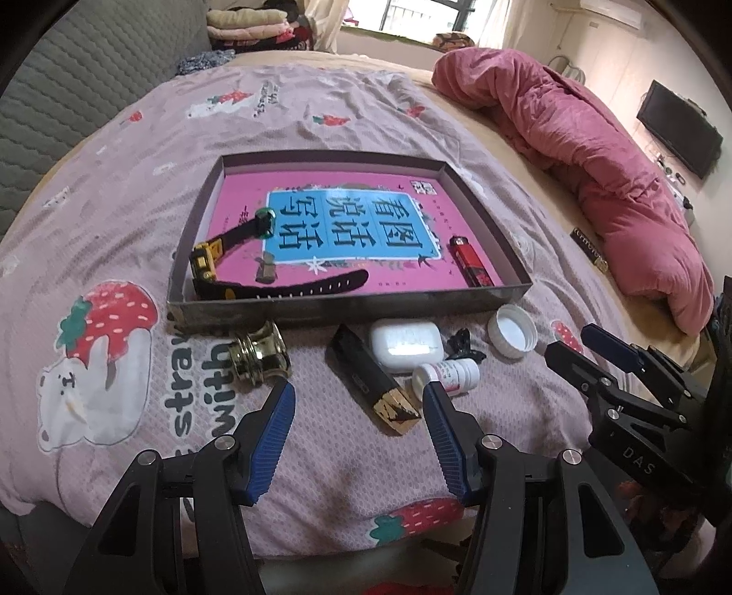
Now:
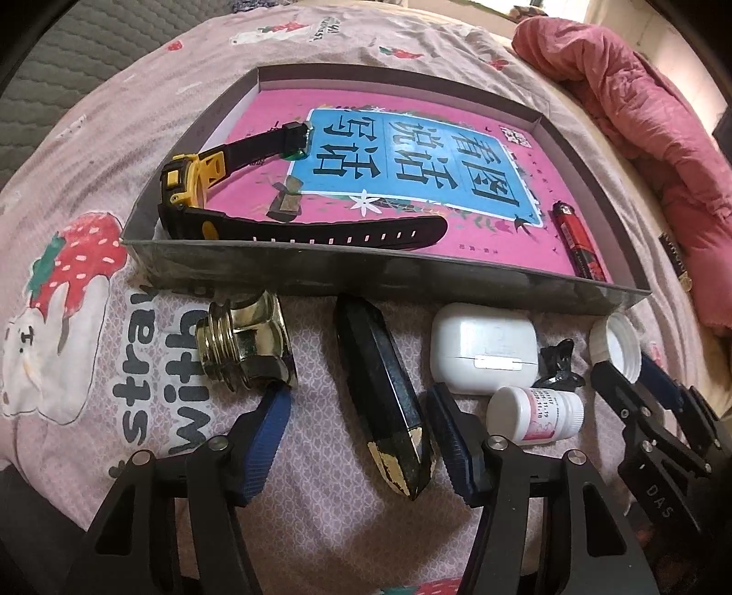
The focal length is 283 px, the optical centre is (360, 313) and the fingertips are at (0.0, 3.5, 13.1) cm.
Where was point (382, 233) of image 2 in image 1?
[329, 285]
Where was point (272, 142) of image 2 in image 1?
[250, 228]
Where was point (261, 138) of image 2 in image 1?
[243, 227]
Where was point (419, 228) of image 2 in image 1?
[351, 279]
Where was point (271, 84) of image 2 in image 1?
[232, 170]
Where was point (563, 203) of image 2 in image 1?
[457, 236]
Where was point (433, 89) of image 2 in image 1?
[357, 161]
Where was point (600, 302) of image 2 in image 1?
[490, 301]
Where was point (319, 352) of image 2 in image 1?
[301, 360]
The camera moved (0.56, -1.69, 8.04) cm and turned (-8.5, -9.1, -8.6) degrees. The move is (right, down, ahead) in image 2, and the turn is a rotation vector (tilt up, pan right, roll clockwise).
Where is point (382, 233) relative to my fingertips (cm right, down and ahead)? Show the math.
Same point in image 1: (329, 285)
Lens distortion: small
Corrected for the turn = (329, 285) rotated by (8.5, 9.1, 8.6) degrees = (382, 241)
Shift in y = 241 - 233 = 8 px, too small to triangulate
Estimated depth ~ 11.2 cm
Right of the camera = (x - centre x) * depth / focal length = (382 - 360) * 11.2 / 283 = 0.9 cm
Down from the camera = (y - centre y) * depth / focal length = (233 - 313) * 11.2 / 283 = -3.2 cm
From the fingertips = (right, down, depth) - fingertips = (0.9, -3.2, 11.2) - (0.0, 3.5, 13.1) = (0.9, -6.7, -1.9) cm
Between the fingers? no
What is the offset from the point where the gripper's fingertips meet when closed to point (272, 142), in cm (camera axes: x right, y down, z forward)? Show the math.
Same point in image 1: (250, 228)
Lens distortion: noticeable, but triangulation still works here
Corrected for the turn = (250, 228) rotated by (8.5, 9.1, 8.6) degrees = (311, 172)
Shift in x = 311 - 272 = 39 px
Pixels from centre = 311 - 360 = -49 px
Depth = (focal length * move right - pixels from centre * move ahead) / shift = (283 * 0.56 - (-49) * 8.04) / 39 = (158.48 - (-393.96)) / 39 = 552.44 / 39 = 14.2 cm
Right of the camera ~ -5.3 cm
Down from the camera ~ -10.3 cm
From the fingertips = (right, down, depth) - fingertips = (-5.3, -10.3, 14.2) - (0.0, 3.5, 13.1) = (-5.3, -13.8, 1.1) cm
Between the fingers? no
